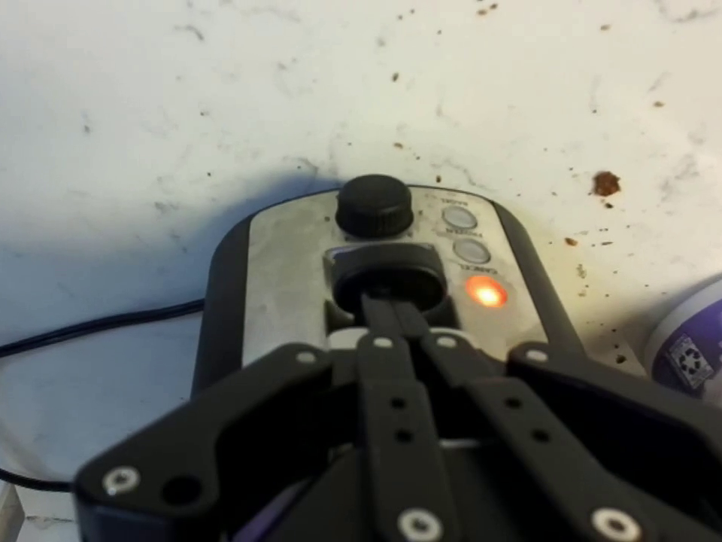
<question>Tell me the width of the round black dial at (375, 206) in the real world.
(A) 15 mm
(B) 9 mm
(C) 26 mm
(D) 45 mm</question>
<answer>(C) 26 mm</answer>
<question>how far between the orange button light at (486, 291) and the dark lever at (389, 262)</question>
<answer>32 mm</answer>
